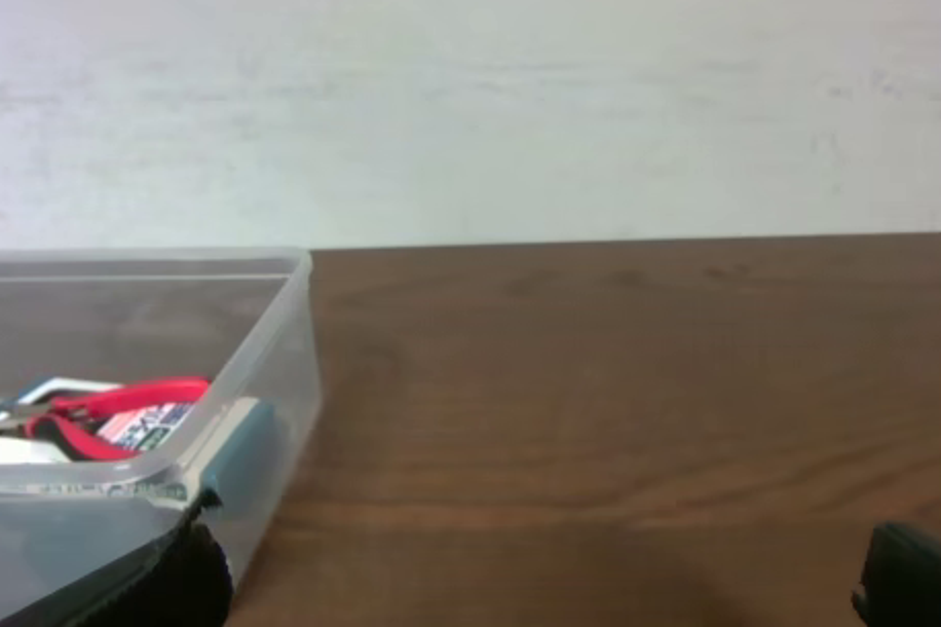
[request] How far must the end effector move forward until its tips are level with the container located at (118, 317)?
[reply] Approximately 299 millimeters.
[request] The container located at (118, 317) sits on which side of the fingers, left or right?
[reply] Left.
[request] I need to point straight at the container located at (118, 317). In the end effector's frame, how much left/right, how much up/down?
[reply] Left 259 millimeters and down 86 millimeters.
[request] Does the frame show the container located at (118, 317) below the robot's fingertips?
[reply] No.
